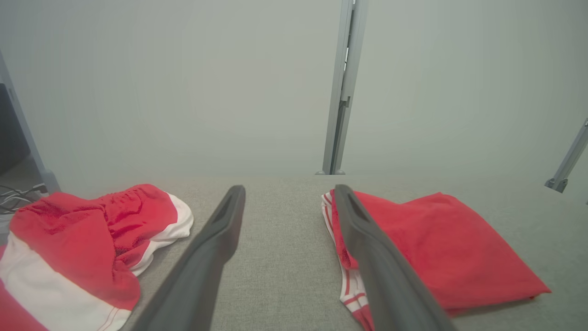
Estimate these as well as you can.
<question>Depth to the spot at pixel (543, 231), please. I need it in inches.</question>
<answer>13.4 in</answer>
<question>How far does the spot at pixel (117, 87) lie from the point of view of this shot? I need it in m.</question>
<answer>0.631 m</answer>
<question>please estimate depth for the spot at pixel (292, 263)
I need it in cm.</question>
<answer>25.7 cm</answer>
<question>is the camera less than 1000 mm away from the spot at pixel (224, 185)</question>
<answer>yes</answer>
